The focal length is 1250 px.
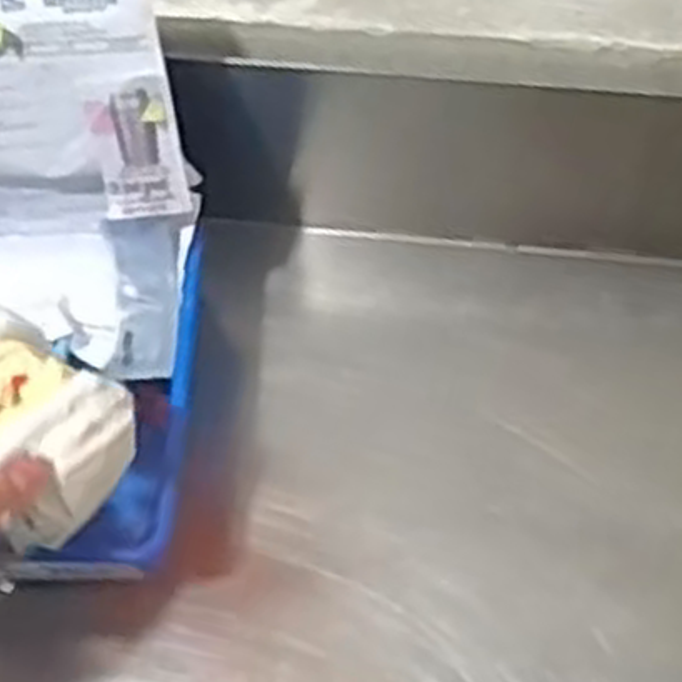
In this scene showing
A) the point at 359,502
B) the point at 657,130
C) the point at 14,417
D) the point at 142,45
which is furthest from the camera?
the point at 657,130

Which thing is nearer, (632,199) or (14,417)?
(14,417)

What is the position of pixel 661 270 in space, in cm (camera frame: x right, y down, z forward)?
(16.1, -3.5, 62.3)

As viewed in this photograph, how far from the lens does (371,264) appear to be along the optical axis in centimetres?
63.1

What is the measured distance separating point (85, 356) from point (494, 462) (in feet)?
0.66

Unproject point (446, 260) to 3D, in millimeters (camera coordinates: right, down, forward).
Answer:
(53, -40, 631)

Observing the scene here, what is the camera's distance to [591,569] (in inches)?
21.58

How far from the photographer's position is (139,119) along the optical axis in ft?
1.76

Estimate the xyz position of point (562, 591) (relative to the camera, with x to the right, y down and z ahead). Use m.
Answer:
(0.098, 0.110, 0.545)

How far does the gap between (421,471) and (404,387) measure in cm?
4.3

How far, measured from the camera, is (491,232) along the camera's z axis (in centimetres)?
67.0

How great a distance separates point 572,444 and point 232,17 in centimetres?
25.2

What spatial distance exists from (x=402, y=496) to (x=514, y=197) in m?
0.18

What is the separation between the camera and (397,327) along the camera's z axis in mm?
616

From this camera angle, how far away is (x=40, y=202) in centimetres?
59.5

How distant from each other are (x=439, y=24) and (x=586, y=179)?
133 mm

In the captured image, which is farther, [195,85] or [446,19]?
[195,85]

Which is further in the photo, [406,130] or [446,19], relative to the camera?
[406,130]

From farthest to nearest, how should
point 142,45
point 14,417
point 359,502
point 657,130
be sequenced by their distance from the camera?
point 657,130, point 359,502, point 142,45, point 14,417

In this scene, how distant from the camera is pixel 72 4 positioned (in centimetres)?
51.3

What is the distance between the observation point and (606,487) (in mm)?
568

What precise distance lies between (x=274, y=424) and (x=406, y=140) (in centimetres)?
16.6

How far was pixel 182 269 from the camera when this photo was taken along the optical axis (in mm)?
575
